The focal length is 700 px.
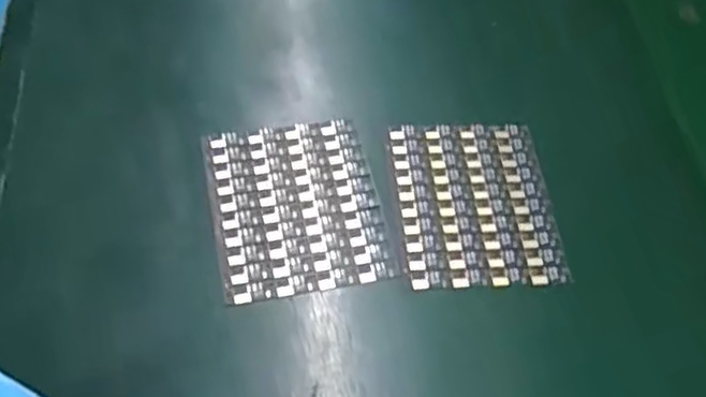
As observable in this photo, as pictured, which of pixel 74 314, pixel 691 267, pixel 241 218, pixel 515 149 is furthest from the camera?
pixel 691 267

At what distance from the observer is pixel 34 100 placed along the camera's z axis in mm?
373

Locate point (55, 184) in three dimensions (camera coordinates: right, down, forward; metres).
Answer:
(-0.146, -0.007, 0.345)

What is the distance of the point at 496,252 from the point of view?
0.350 m

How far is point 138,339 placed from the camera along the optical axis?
0.309 meters

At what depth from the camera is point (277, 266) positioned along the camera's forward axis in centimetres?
33.5

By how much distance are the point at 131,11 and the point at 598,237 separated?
1.102ft

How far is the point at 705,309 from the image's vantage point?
475 millimetres

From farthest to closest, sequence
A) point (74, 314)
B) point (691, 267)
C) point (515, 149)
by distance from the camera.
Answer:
point (691, 267)
point (515, 149)
point (74, 314)

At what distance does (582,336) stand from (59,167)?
35.6 cm

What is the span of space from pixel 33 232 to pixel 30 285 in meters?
0.028

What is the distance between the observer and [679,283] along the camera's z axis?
1.563 ft

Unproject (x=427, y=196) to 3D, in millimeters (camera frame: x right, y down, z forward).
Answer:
(39, -1, 365)

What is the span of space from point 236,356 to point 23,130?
0.542 ft

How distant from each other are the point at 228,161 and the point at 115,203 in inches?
2.35

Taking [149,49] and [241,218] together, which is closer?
[241,218]

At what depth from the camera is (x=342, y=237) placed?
346 millimetres

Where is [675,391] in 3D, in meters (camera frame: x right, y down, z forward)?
(0.220, 0.132, 0.480)

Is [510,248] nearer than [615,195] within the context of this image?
Yes

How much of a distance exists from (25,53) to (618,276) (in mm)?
401

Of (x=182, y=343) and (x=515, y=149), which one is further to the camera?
(x=515, y=149)

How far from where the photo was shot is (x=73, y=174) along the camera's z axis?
34.8cm

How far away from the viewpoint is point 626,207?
0.477m
